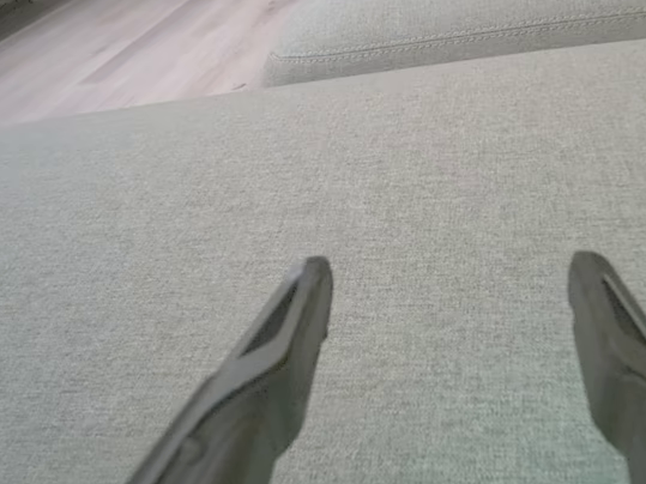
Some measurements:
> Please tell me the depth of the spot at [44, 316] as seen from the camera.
Around 0.250 m.
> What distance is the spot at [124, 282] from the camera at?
Around 0.251 m.
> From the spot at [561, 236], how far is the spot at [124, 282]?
Around 0.169 m.
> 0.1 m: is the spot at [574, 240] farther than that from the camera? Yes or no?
Yes.
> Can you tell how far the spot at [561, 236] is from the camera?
Around 0.195 m.
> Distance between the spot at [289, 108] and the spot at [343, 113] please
Around 0.045 m.
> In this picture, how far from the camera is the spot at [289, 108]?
Around 0.362 m.
